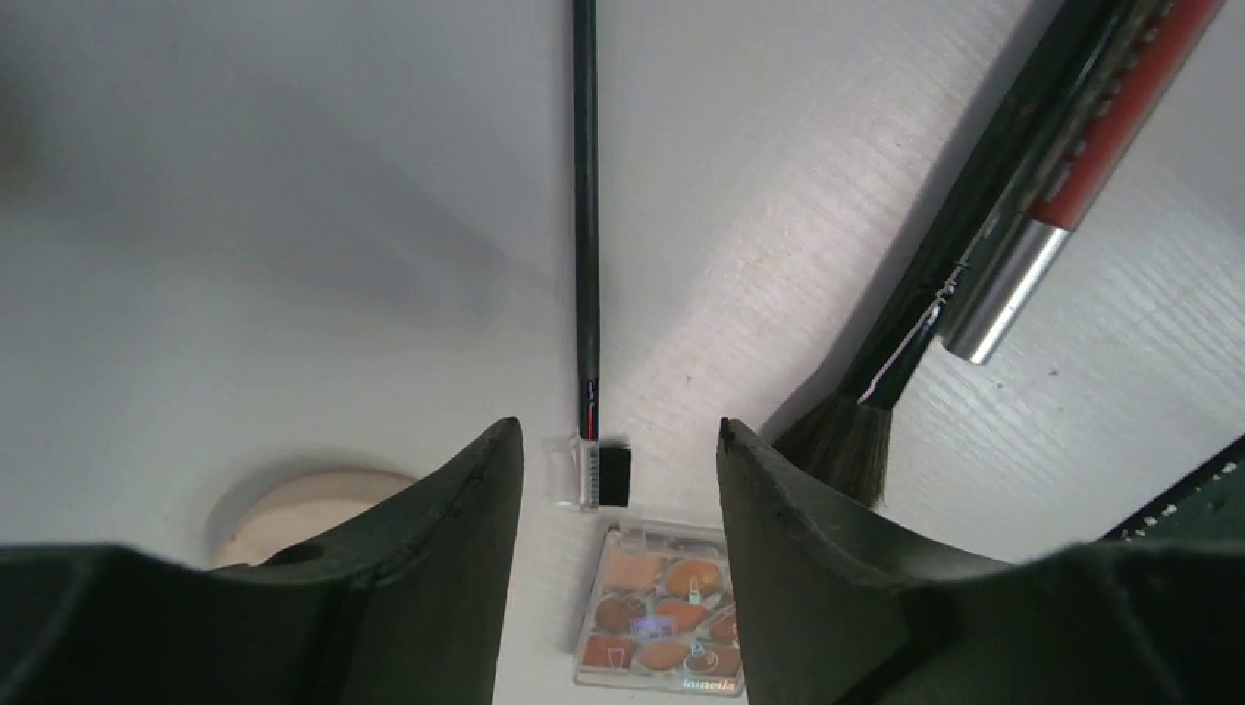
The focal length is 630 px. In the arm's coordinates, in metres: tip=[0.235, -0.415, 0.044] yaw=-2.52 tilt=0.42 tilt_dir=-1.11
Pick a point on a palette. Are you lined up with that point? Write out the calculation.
Palette: at (659, 639)
Spot straight below the gripper: (612, 366)
Offset right in the picture ≈ 0.016 m
Offset up in the picture ≈ -0.111 m
Picture right, in the arm's axes = (cos(yaw), sin(yaw)) = (cos(-2.52), sin(-2.52)) = (-0.813, -0.582)
Picture up, in the arm's axes = (-sin(yaw), cos(yaw)) = (0.582, -0.813)
Move = offset right * picture right + offset up * picture up = 0.016 * (-0.813, -0.582) + (-0.111) * (0.582, -0.813) = (-0.078, 0.081) m
New position = tip + move = (0.235, -0.415) + (-0.078, 0.081) = (0.157, -0.334) m
Length of the move = sqrt((-0.078)^2 + 0.081^2) = 0.112 m
Lined up (within 0.02 m)? 0.112 >= 0.02, so no
